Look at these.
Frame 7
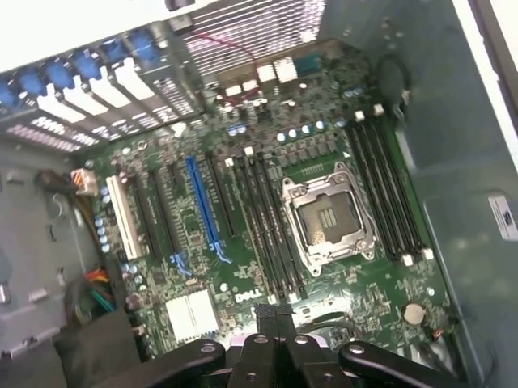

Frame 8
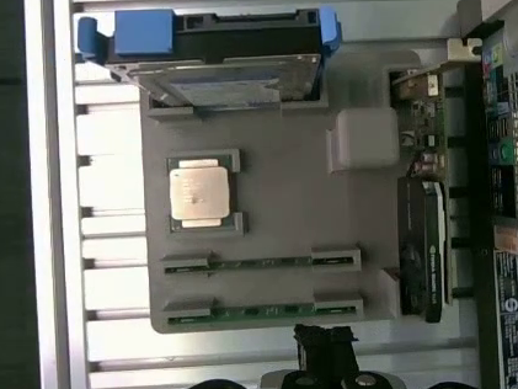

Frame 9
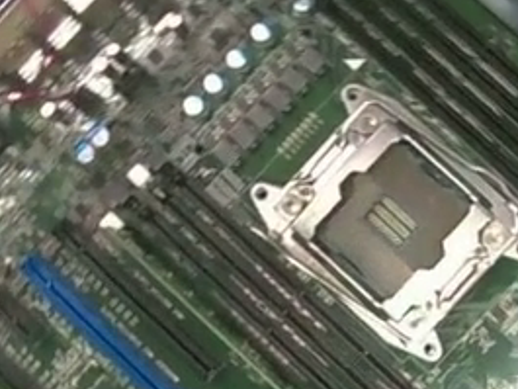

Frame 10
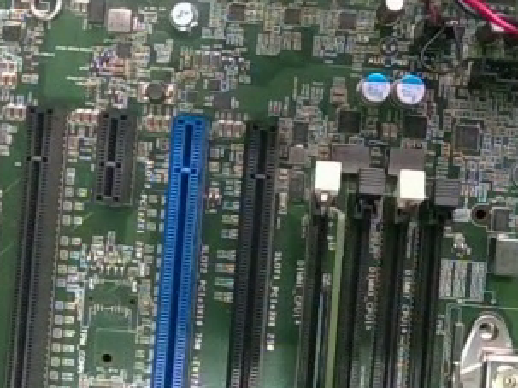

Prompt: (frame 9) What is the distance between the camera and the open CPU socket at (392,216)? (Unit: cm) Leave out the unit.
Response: 31.4

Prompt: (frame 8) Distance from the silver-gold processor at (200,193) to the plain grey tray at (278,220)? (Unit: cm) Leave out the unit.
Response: 6.2

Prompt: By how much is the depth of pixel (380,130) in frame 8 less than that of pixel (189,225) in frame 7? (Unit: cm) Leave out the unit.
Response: 9.7

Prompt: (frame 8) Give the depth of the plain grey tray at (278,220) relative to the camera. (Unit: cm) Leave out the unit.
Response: 37.0

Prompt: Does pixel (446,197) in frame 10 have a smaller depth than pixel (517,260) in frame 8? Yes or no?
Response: Yes

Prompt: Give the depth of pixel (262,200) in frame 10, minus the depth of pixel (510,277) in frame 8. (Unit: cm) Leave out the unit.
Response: -16.8

